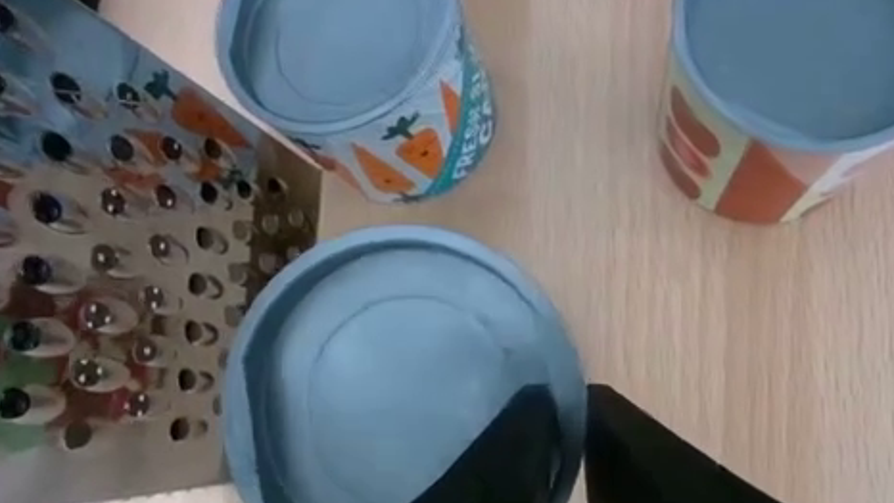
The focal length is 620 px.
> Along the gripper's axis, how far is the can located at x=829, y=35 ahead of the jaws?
around 5.1 centimeters
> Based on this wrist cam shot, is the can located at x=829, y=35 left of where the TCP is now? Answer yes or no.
no
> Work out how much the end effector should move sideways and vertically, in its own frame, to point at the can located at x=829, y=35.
right by 6.1 centimeters, then up by 6.4 centimeters
